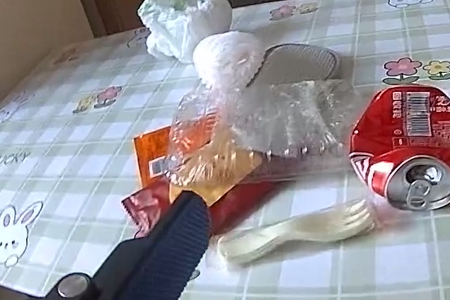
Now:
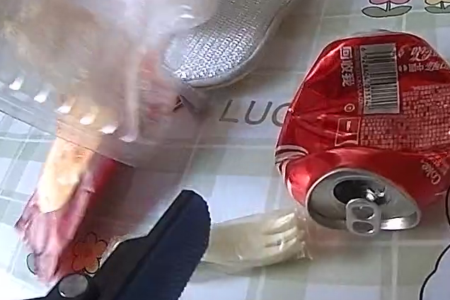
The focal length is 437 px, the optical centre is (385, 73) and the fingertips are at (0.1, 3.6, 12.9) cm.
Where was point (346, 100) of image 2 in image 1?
[395, 127]
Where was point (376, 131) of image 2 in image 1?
[421, 144]
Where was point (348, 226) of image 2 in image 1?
[407, 203]
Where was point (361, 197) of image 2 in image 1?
[422, 179]
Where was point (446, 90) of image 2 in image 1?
out of view
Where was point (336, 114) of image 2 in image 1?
[389, 136]
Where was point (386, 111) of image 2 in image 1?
[423, 134]
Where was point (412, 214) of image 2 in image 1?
[449, 193]
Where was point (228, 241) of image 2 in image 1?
[316, 224]
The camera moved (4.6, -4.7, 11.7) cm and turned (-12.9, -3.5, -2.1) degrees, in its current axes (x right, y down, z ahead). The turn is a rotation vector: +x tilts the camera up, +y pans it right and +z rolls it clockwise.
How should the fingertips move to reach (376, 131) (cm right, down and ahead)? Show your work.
Same point in image 1: (421, 144)
Lens distortion: small
Corrected for the turn = (421, 144) rotated by (12.9, 3.5, 2.1) degrees = (447, 47)
Shift in y = 47 - 131 = -84 px
Pixels from centre = 47 - 73 = -26 px
Depth = (focal length · move down - pixels from centre · move ahead) / shift = (437 · (-4.7) - (-26) · 11.7) / (-84) = (-2053.9 - (-304.2)) / (-84) = -1749.7 / (-84) = 20.8 cm
Right of the camera = (x - centre x) · depth / focal length = (376 - 385) · 20.8 / 437 = -0.4 cm
Down from the camera = (y - centre y) · depth / focal length = (131 - 73) · 20.8 / 437 = 2.8 cm
From the fingertips = (right, down, depth) - fingertips = (-0.4, 2.8, 20.8) - (0.1, 3.6, 12.9) = (-0.5, -0.8, 7.9) cm
Between the fingers? no
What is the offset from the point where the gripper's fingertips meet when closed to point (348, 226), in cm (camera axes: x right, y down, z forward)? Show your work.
Same point in image 1: (407, 203)
Lens distortion: small
Corrected for the turn = (407, 203) rotated by (12.9, 3.5, 2.1) degrees = (430, 103)
Shift in y = 103 - 226 = -123 px
Pixels from centre = 103 - 73 = 30 px
Depth = (focal length · move down - pixels from centre · move ahead) / shift = (437 · (-4.7) - 30 · 11.7) / (-123) = (-2053.9 - 351) / (-123) = -2404.9 / (-123) = 19.6 cm
Right of the camera ≈ -1.7 cm
Down from the camera ≈ 7.2 cm
From the fingertips = (right, down, depth) - fingertips = (-1.7, 7.2, 19.6) - (0.1, 3.6, 12.9) = (-1.8, 3.6, 6.7) cm
Between the fingers? no
